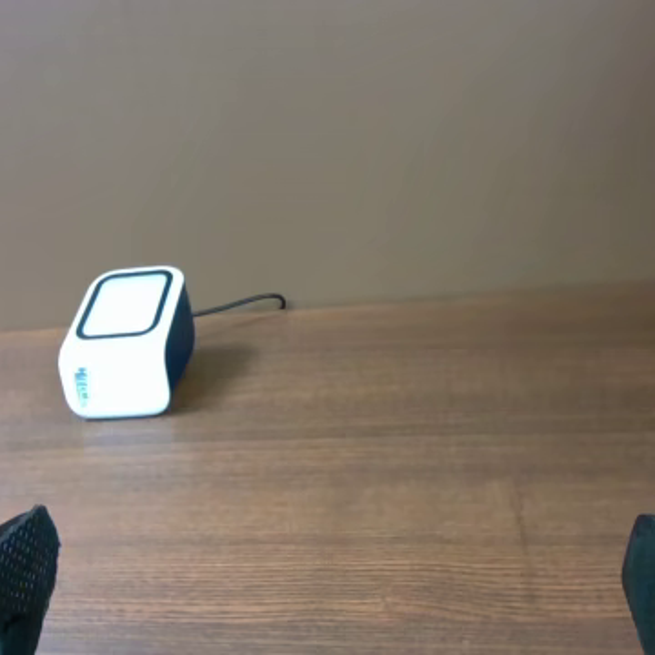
Input: How far is the white barcode scanner from the end of the gripper fingers?
Output: about 40.6 centimeters
